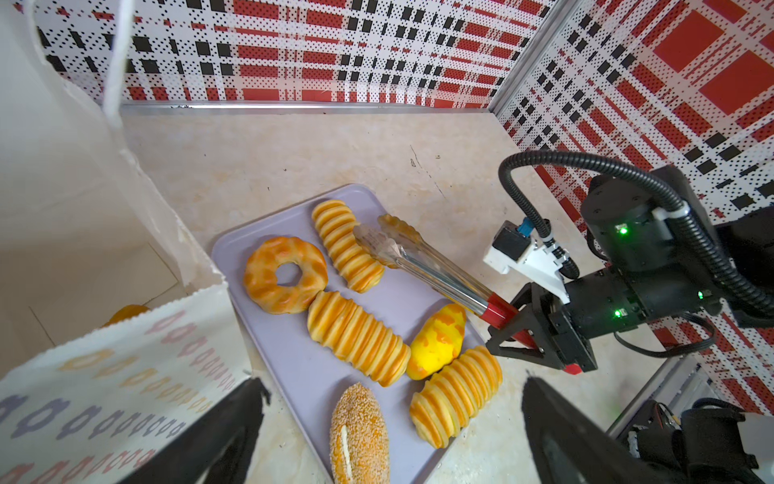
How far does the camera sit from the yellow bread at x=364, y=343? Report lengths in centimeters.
33.7 cm.
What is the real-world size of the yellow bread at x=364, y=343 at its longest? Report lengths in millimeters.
140 mm.
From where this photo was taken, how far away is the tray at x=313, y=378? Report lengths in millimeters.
336 mm.
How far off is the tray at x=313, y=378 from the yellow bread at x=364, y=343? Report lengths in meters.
0.075 m.
